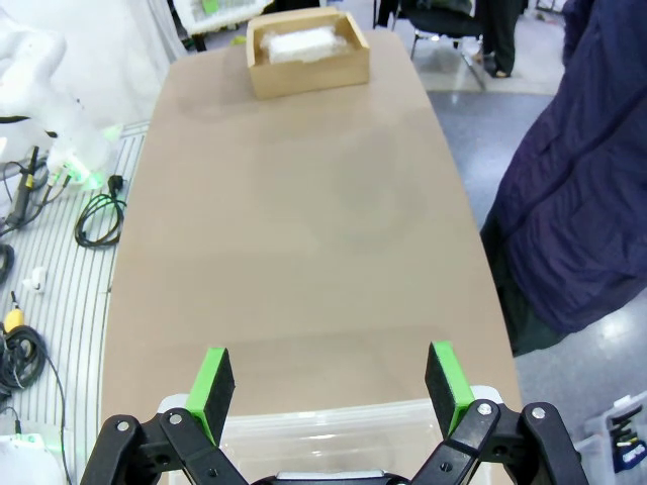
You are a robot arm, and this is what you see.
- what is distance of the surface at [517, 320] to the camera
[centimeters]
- About 66 centimeters
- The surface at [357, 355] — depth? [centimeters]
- About 47 centimeters
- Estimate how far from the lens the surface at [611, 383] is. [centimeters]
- About 119 centimeters
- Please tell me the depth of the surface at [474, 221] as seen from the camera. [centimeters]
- About 55 centimeters
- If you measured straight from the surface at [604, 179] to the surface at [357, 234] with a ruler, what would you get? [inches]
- About 14 inches
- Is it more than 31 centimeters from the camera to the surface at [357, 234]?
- Yes
